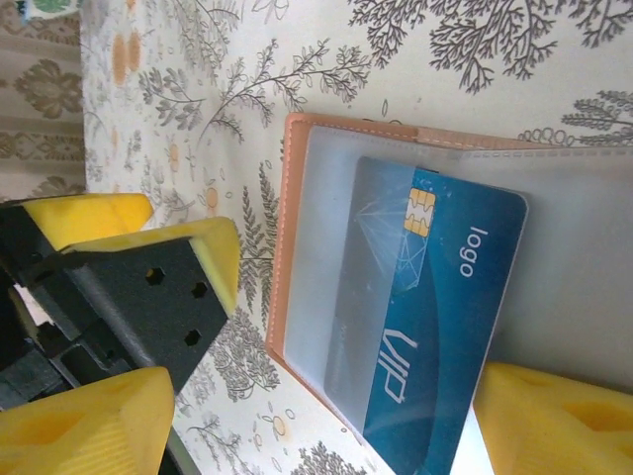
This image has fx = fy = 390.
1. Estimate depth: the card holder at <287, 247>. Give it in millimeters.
Estimated at 155 mm.
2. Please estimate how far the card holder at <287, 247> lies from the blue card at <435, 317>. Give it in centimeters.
8 cm or so.
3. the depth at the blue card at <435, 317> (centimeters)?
9 cm or so.
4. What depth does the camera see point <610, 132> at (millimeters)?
Maybe 77 mm.
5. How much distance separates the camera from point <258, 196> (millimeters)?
It's roughly 177 mm from the lens.
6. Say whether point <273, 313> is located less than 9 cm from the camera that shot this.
no
